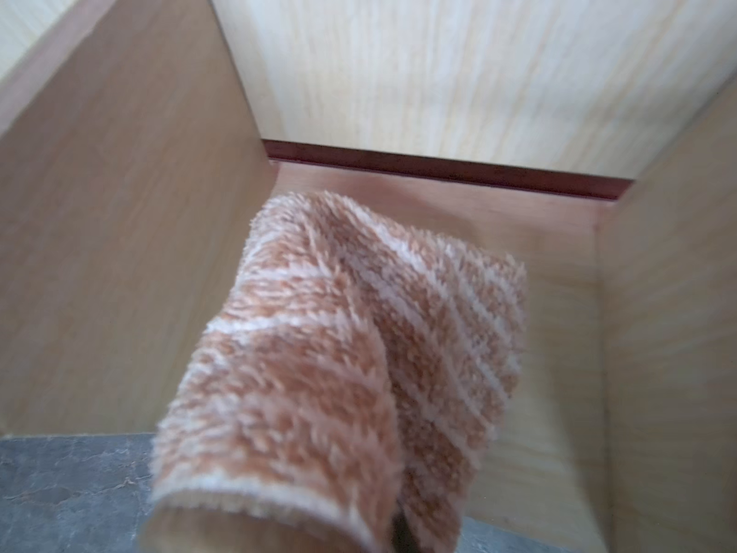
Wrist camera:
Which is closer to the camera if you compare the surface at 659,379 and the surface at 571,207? the surface at 659,379
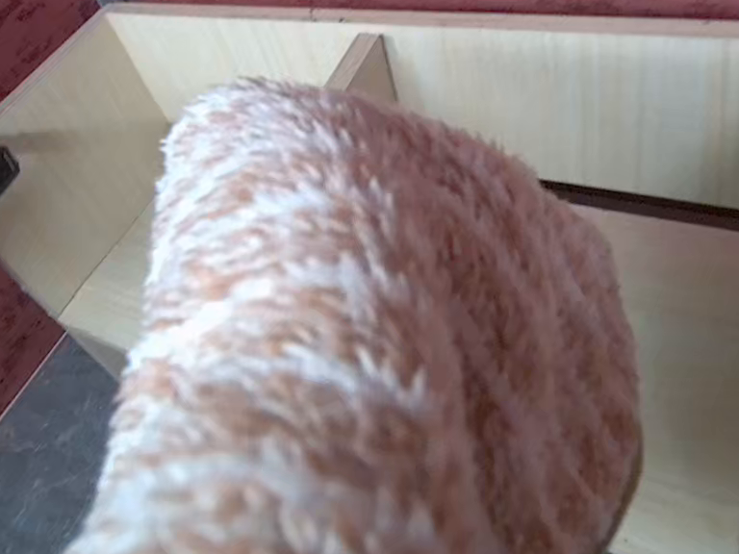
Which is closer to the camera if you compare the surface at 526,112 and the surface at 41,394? the surface at 526,112
